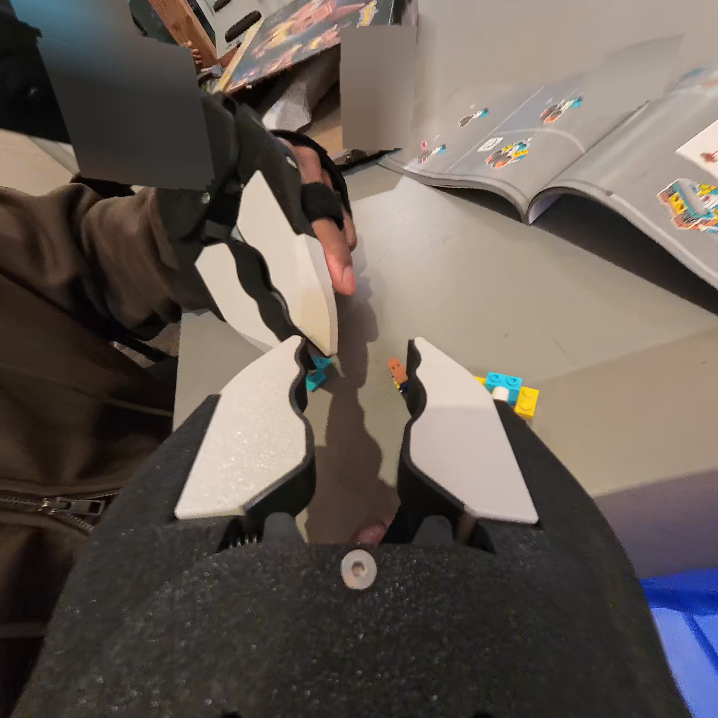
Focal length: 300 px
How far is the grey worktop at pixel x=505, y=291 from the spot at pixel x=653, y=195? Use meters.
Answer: 0.082
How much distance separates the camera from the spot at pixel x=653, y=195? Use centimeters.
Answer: 15.8
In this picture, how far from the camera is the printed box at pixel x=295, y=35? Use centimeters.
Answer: 37.5
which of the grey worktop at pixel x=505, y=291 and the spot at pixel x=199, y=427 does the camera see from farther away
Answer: grey worktop at pixel x=505, y=291
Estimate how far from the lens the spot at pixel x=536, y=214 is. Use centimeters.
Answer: 21.1
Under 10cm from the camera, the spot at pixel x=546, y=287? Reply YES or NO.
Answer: NO
